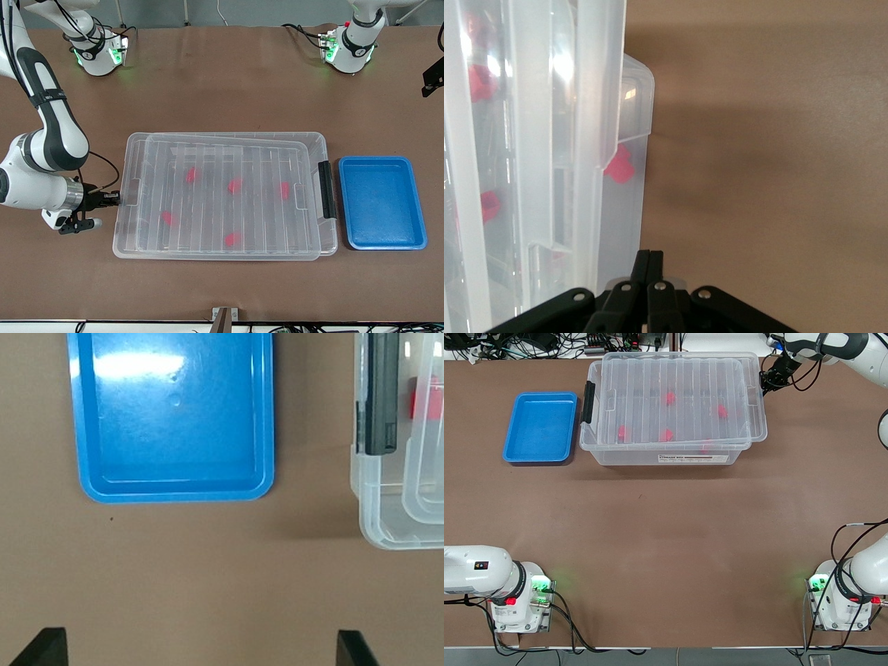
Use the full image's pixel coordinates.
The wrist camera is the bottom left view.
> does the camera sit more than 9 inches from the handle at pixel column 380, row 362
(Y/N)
Y
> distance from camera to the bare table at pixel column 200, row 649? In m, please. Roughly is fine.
0.70 meters
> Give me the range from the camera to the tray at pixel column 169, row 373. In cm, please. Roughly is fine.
61 centimeters
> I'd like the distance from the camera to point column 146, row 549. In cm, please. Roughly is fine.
67 centimeters
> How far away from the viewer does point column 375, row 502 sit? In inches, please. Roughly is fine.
19 inches
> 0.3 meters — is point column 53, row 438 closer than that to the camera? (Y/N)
N
